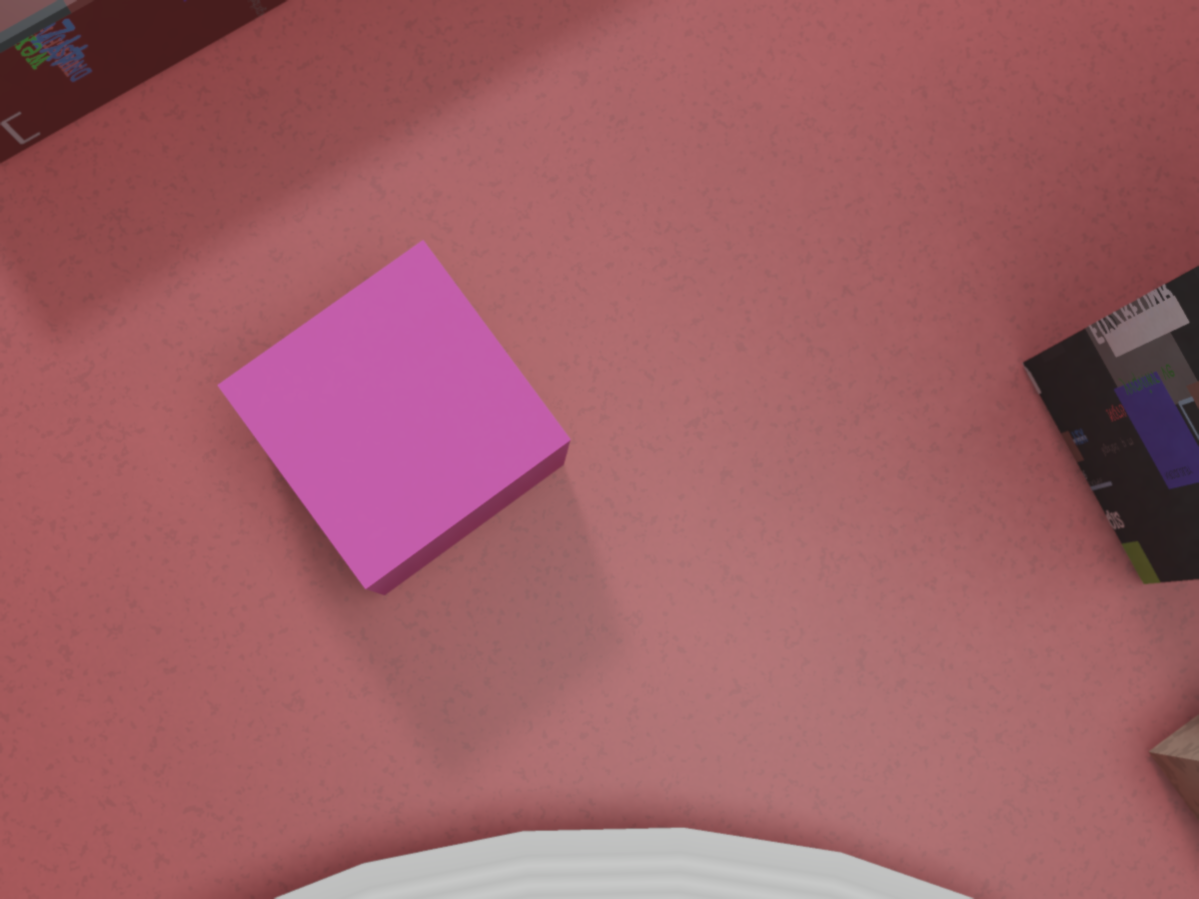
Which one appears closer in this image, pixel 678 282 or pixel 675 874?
pixel 675 874

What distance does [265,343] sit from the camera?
264 mm

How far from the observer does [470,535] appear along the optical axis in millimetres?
263

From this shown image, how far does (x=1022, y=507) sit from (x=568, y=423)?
0.071m

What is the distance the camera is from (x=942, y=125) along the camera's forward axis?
273mm

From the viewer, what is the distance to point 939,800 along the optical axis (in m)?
0.262

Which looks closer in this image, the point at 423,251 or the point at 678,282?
the point at 423,251

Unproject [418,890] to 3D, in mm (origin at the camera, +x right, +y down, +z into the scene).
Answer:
(-25, 61, 240)

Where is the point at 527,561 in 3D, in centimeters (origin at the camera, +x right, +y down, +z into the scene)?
(-1.1, 1.7, 26.3)

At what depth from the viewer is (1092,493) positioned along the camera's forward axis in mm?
268

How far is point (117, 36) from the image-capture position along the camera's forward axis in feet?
0.812

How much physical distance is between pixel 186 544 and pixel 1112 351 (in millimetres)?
136

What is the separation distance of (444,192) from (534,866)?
102mm

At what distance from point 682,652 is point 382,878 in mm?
56

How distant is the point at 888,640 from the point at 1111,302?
0.209 ft

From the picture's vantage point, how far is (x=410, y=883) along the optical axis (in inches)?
9.43

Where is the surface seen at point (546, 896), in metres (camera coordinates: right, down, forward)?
(-0.007, 0.062, 0.241)

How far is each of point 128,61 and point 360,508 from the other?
8.0 cm

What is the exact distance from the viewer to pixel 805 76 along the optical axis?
0.273 meters

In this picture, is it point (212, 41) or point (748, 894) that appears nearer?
point (748, 894)

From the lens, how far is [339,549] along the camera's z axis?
228 millimetres
